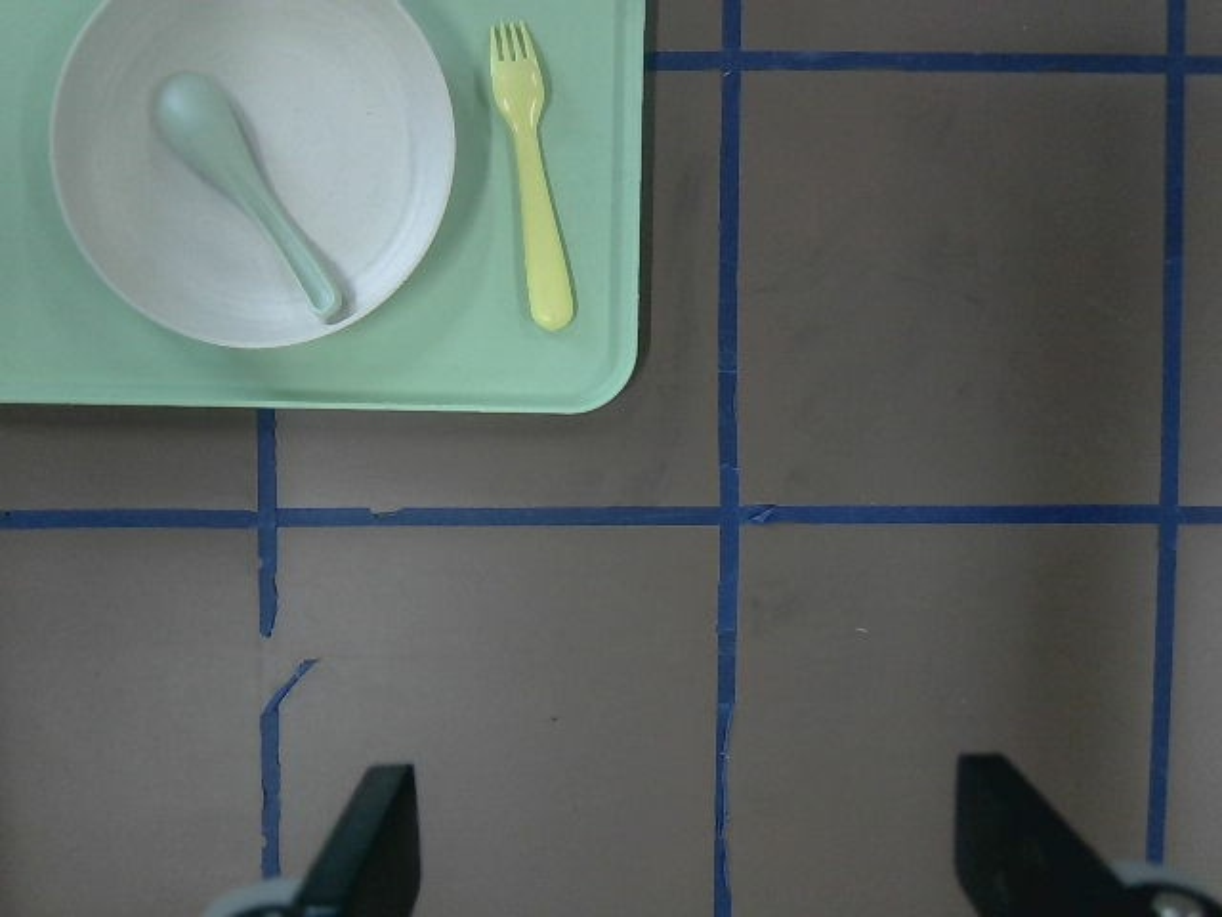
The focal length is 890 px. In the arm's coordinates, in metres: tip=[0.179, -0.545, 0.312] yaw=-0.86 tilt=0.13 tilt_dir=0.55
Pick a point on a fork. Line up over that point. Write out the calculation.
Fork: at (520, 94)
Where the gripper would land: (631, 582)
Offset right in the image ≈ -0.051 m
Offset up in the image ≈ 0.254 m
Image right, in the arm's axes = (cos(yaw), sin(yaw)) = (cos(-0.86), sin(-0.86)) = (0.652, -0.758)
Image up, in the arm's axes = (-sin(yaw), cos(yaw)) = (0.758, 0.652)
Move = offset right * image right + offset up * image up = -0.051 * (0.652, -0.758) + 0.254 * (0.758, 0.652) = (0.159, 0.204) m
Target = tip + move = (0.179, -0.545) + (0.159, 0.204) = (0.338, -0.341) m
Length of the move = sqrt(0.159^2 + 0.204^2) = 0.259 m
Lined up before moving (within 0.02 m)? 0.259 >= 0.02, so no
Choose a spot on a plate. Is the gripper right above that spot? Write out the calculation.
Plate: at (337, 90)
Where the gripper would land: (631, 582)
Offset right in the image ≈ -0.146 m
Offset up in the image ≈ 0.261 m
Image right, in the arm's axes = (cos(yaw), sin(yaw)) = (cos(-0.86), sin(-0.86)) = (0.652, -0.758)
Image up, in the arm's axes = (-sin(yaw), cos(yaw)) = (0.758, 0.652)
Move = offset right * image right + offset up * image up = -0.146 * (0.652, -0.758) + 0.261 * (0.758, 0.652) = (0.103, 0.281) m
Target = tip + move = (0.179, -0.545) + (0.103, 0.281) = (0.282, -0.264) m
Length of the move = sqrt(0.103^2 + 0.281^2) = 0.299 m
Lined up (within 0.02 m)? 0.299 >= 0.02, so no
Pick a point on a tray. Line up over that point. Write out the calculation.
Tray: at (455, 342)
Where the gripper would land: (631, 582)
Offset right in the image ≈ -0.089 m
Offset up in the image ≈ 0.129 m
Image right, in the arm's axes = (cos(yaw), sin(yaw)) = (cos(-0.86), sin(-0.86)) = (0.652, -0.758)
Image up, in the arm's axes = (-sin(yaw), cos(yaw)) = (0.758, 0.652)
Move = offset right * image right + offset up * image up = -0.089 * (0.652, -0.758) + 0.129 * (0.758, 0.652) = (0.040, 0.152) m
Target = tip + move = (0.179, -0.545) + (0.040, 0.152) = (0.219, -0.393) m
Length of the move = sqrt(0.040^2 + 0.152^2) = 0.157 m
Lined up before moving (within 0.02 m)? 0.157 >= 0.02, so no
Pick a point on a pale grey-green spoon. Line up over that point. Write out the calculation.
Pale grey-green spoon: at (193, 109)
Where the gripper would land: (631, 582)
Offset right in the image ≈ -0.218 m
Offset up in the image ≈ 0.251 m
Image right, in the arm's axes = (cos(yaw), sin(yaw)) = (cos(-0.86), sin(-0.86)) = (0.652, -0.758)
Image up, in the arm's axes = (-sin(yaw), cos(yaw)) = (0.758, 0.652)
Move = offset right * image right + offset up * image up = -0.218 * (0.652, -0.758) + 0.251 * (0.758, 0.652) = (0.048, 0.329) m
Target = tip + move = (0.179, -0.545) + (0.048, 0.329) = (0.227, -0.216) m
Length of the move = sqrt(0.048^2 + 0.329^2) = 0.332 m
Lined up before moving (within 0.02 m)? 0.332 >= 0.02, so no
